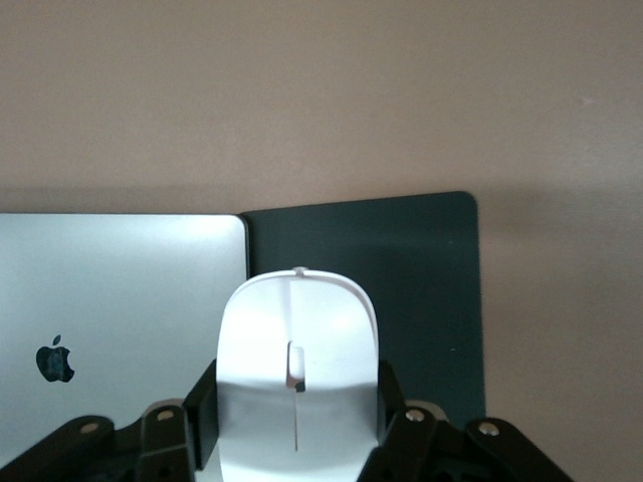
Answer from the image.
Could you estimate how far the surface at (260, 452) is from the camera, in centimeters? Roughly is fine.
13 cm
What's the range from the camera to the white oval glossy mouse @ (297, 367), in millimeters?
127 mm
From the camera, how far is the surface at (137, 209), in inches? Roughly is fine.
11 in
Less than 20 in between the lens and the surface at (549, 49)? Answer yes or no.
Yes
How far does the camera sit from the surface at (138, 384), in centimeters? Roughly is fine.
28 cm
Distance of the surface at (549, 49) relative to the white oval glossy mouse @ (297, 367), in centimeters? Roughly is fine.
24 cm
